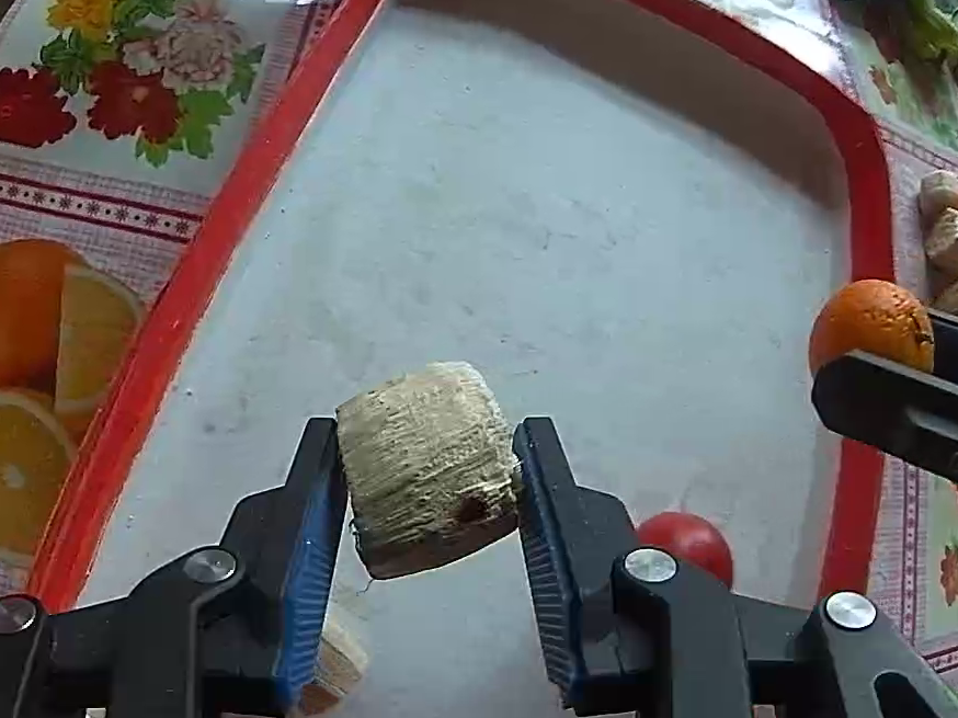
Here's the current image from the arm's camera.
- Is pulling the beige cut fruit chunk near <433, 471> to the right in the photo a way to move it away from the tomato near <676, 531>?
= no
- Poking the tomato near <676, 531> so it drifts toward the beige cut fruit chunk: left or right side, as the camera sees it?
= right
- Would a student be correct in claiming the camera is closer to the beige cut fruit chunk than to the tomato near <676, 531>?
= yes
